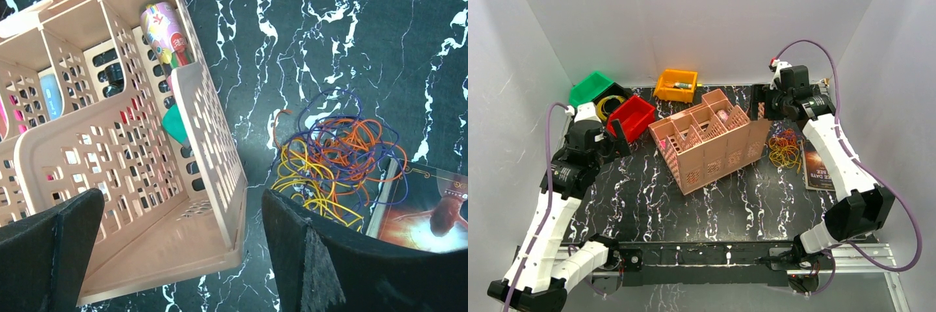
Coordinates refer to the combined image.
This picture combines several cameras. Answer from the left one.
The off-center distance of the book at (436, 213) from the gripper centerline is 29.1 cm right.
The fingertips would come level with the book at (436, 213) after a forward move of 7.9 cm.
